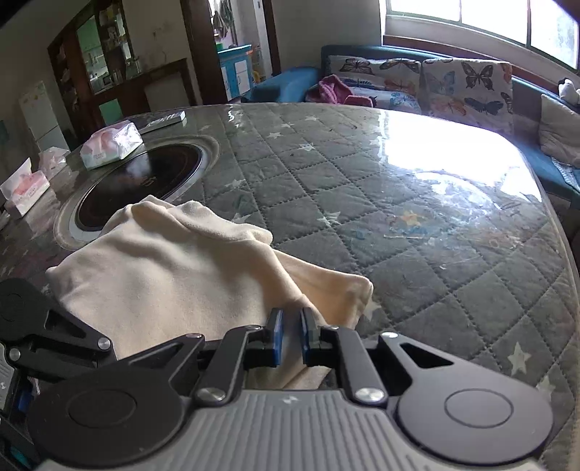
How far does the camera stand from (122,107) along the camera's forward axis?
238.1cm

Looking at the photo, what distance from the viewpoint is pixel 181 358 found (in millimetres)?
73

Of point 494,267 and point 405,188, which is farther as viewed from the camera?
point 405,188

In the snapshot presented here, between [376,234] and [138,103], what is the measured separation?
316.4cm

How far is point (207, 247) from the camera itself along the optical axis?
0.21m

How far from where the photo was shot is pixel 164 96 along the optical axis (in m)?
2.23

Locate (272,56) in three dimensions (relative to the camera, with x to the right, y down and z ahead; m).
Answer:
(-0.139, -1.531, 1.714)

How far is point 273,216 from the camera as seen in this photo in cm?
25.6

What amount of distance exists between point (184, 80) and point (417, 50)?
2052mm

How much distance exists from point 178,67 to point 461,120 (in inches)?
94.34

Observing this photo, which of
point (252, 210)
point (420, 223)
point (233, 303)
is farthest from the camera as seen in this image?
point (252, 210)

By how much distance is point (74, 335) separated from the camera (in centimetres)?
10.3

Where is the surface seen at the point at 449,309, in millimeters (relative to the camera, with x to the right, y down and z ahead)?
(116, 43, 168)

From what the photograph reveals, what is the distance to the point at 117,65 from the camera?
2.19m

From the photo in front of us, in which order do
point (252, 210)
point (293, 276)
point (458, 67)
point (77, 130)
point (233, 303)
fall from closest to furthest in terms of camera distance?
point (233, 303), point (293, 276), point (252, 210), point (458, 67), point (77, 130)

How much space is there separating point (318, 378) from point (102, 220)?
1.154 ft

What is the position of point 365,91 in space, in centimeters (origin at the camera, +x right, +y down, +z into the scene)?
(43.5, -92.6, 132.1)

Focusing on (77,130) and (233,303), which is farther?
(77,130)

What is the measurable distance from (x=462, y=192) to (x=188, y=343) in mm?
307

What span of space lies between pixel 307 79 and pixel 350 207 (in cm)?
149.3

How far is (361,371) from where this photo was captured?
0.07 metres

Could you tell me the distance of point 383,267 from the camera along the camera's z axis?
0.665 feet
